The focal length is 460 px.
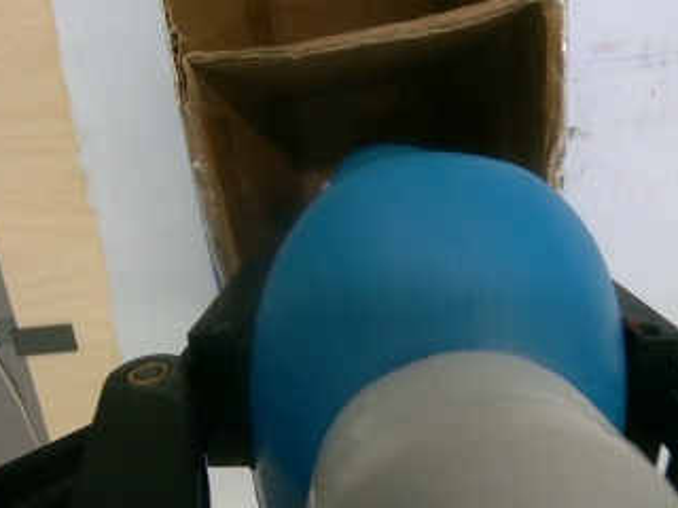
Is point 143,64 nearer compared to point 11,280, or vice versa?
point 143,64

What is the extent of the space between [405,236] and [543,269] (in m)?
0.023

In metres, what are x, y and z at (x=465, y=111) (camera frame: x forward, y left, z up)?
(0.221, -0.062, 0.070)

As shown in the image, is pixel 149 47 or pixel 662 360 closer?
pixel 662 360

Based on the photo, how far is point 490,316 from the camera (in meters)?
0.068

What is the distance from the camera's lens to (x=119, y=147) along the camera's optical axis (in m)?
0.303

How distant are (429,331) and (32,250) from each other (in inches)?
13.76

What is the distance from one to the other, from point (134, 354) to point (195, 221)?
109mm

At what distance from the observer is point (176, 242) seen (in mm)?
313

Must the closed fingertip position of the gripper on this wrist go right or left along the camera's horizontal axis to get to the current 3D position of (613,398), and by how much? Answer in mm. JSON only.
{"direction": "right", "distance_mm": 28}

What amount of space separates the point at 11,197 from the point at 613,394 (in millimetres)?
373

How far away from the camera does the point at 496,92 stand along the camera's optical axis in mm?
163

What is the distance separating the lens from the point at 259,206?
0.178m

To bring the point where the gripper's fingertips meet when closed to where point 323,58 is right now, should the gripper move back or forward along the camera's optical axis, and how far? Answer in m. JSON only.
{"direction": "forward", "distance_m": 0.020}

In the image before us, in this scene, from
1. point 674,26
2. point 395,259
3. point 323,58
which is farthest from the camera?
point 674,26

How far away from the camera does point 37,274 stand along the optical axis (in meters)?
0.337

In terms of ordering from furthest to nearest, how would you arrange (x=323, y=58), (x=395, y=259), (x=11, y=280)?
1. (x=11, y=280)
2. (x=323, y=58)
3. (x=395, y=259)

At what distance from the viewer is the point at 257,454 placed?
0.078 meters

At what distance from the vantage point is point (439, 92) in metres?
0.269

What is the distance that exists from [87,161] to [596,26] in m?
0.327

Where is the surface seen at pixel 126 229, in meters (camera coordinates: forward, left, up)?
(0.315, 0.141, 0.016)

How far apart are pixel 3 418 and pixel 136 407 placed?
1.337m

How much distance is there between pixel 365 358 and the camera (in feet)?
0.224

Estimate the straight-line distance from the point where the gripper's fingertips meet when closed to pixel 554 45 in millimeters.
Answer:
72

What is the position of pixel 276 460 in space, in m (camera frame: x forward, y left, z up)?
(0.074, 0.010, -0.033)

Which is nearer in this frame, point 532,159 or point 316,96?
point 532,159

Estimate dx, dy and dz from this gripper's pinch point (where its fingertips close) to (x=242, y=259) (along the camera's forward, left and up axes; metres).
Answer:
(0.030, 0.046, 0.006)
